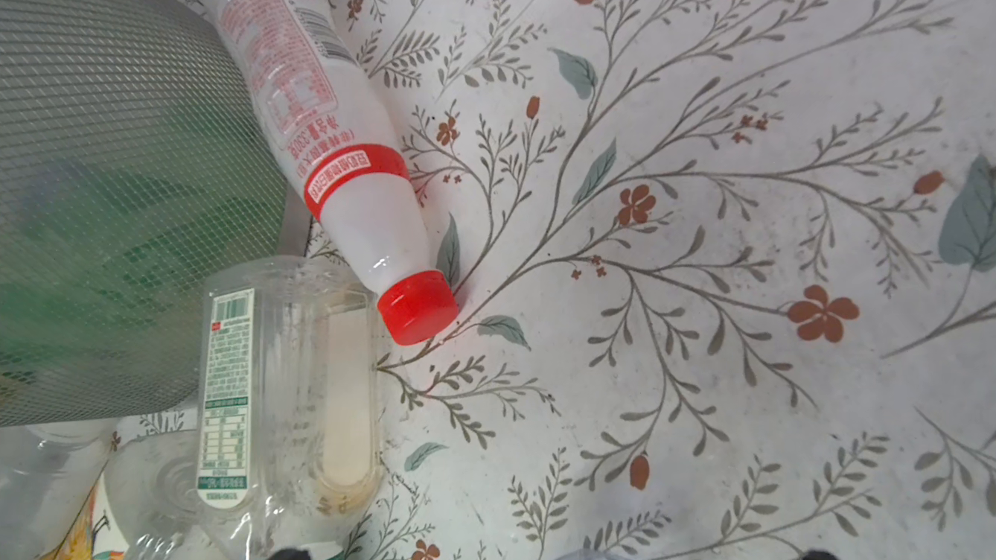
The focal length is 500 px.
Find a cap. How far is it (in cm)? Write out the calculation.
Location: (419, 309)
Opposite edges: (385, 324), (450, 291)
Size in the image = sqrt((450 - 385)^2 + (324 - 291)^2) = 73 px
True size ≈ 2.9 cm
Depth = focal length * true size / size in the image = 500 * 2.9 / 73 = 19.9 cm
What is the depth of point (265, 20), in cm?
22.7
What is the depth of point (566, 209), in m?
0.210
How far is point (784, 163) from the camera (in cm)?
17.5
